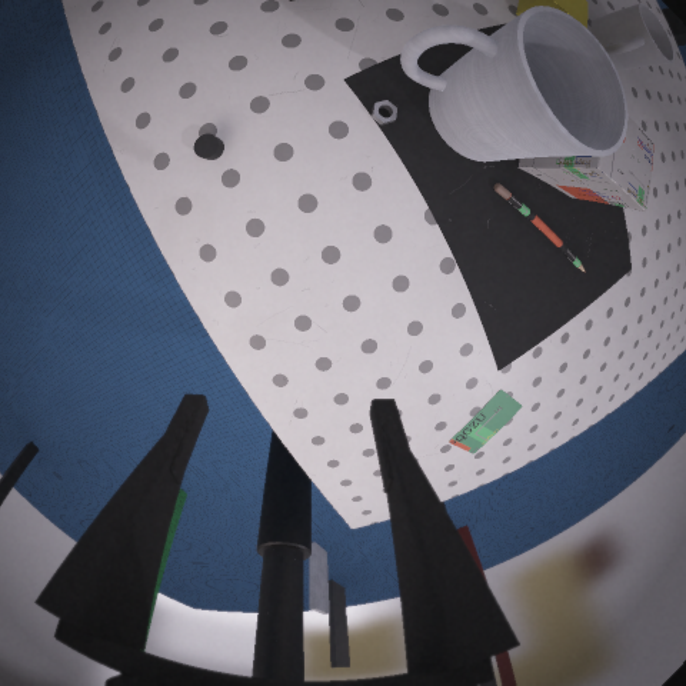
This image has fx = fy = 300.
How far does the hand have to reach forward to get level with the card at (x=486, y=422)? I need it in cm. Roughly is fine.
Around 13 cm to go.

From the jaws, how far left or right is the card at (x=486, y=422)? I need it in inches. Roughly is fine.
Just about 8 in right.

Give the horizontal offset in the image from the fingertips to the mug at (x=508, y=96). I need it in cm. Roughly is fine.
Close to 10 cm right.

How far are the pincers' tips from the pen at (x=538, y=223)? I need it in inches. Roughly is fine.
Something like 10 in.

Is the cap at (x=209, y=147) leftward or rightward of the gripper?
Left, as far as I can tell.

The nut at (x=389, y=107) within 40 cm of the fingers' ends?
yes

